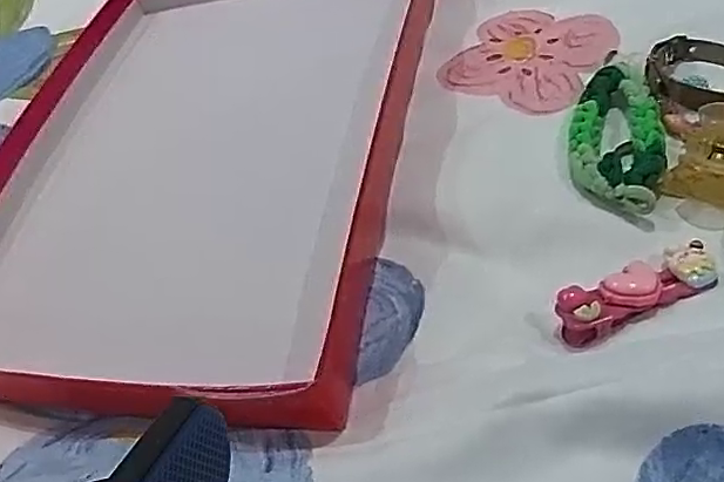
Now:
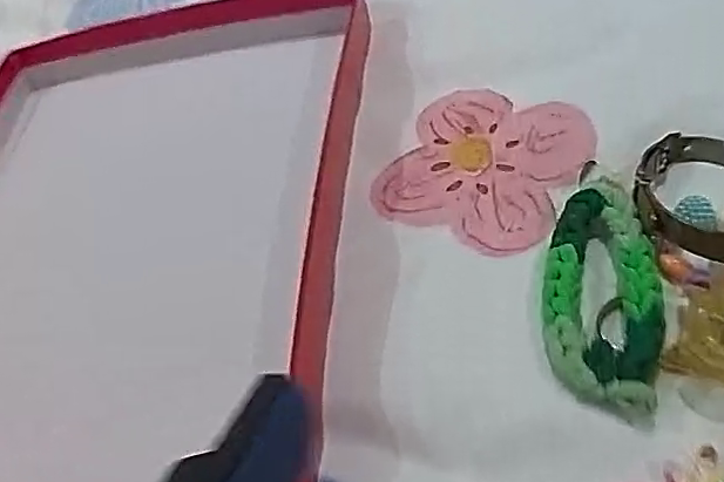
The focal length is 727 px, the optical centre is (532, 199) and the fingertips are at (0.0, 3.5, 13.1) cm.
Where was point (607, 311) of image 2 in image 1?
[620, 149]
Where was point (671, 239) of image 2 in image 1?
[673, 99]
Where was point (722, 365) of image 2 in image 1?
[710, 185]
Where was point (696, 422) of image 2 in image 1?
[688, 228]
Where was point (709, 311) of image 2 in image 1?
[699, 138]
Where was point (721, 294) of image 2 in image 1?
[708, 127]
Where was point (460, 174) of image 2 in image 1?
[510, 62]
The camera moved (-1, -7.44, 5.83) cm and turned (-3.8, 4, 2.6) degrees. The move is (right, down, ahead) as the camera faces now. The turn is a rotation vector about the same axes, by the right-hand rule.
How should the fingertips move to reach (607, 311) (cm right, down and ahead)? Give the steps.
Same point in image 1: (620, 149)
Lens distortion: small
With the camera's turn undone = (620, 149) rotated by (3.8, -4, -2.6) degrees = (566, 98)
Disparity in y = 98 − 311 = -213 px
Pixels from centre = 98 − 199 = -101 px
Depth = (focal length × move down − pixels from centre × move ahead) ÷ disparity = (727 × (-7.44) − (-101) × 5.83) ÷ (-213) = (-5408.88 − (-588.83)) ÷ (-213) = -4820.05 ÷ (-213) = 22.6 cm
Right of the camera = (x − centre x) × depth ÷ focal length = (607 − 532) × 22.6 ÷ 727 = 2.3 cm
Down from the camera = (y − centre y) × depth ÷ focal length = (311 − 199) × 22.6 ÷ 727 = 3.5 cm
From the fingertips = (right, down, depth) − fingertips = (2.3, 3.5, 22.6) − (0.0, 3.5, 13.1) = (2.3, 0.0, 9.5) cm
Would closing now pinch that exact spot? no
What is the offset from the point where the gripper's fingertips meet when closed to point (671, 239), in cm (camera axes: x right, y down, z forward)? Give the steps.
Same point in image 1: (673, 99)
Lens distortion: small
With the camera's turn undone = (673, 99) rotated by (3.8, -4, -2.6) degrees = (617, 46)
Disparity in y = 46 − 239 = -193 px
Pixels from centre = 46 − 199 = -153 px
Depth = (focal length × move down − pixels from centre × move ahead) ÷ disparity = (727 × (-7.44) − (-153) × 5.83) ÷ (-193) = (-5408.88 − (-891.99)) ÷ (-193) = -4516.89 ÷ (-193) = 23.4 cm
Right of the camera = (x − centre x) × depth ÷ focal length = (671 − 532) × 23.4 ÷ 727 = 4.5 cm
Down from the camera = (y − centre y) × depth ÷ focal length = (239 − 199) × 23.4 ÷ 727 = 1.3 cm
From the fingertips = (right, down, depth) − fingertips = (4.5, 1.3, 23.4) − (0.0, 3.5, 13.1) = (4.5, -2.2, 10.3) cm
Would closing now pinch that exact spot? no
